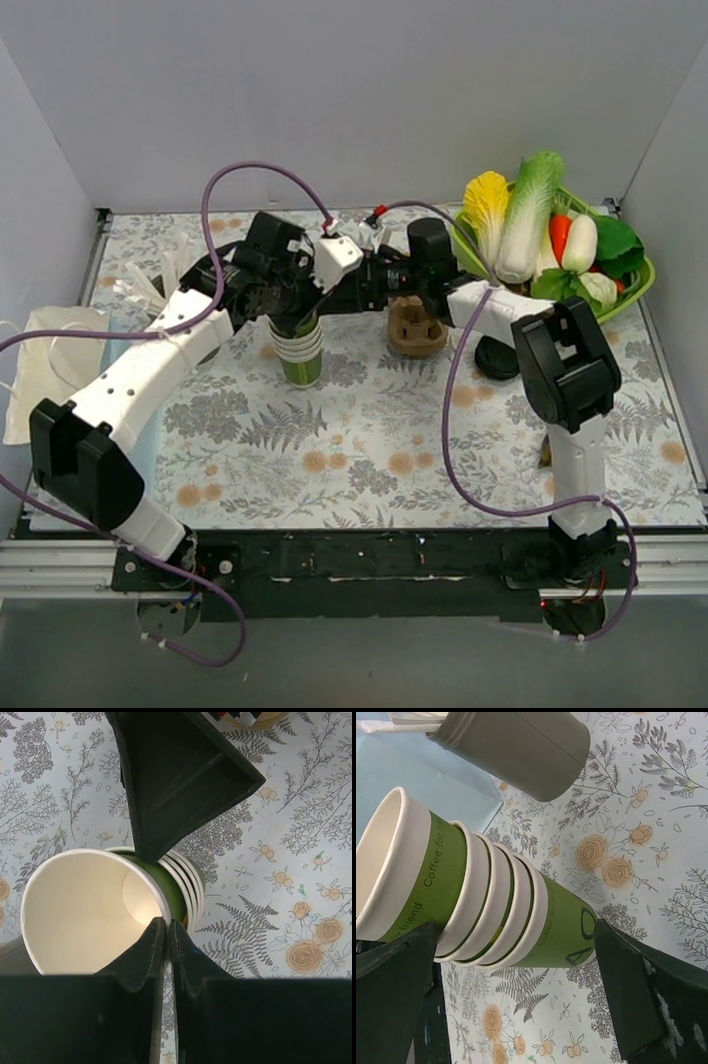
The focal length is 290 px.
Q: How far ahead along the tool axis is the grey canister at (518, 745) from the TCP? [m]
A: 0.218 metres
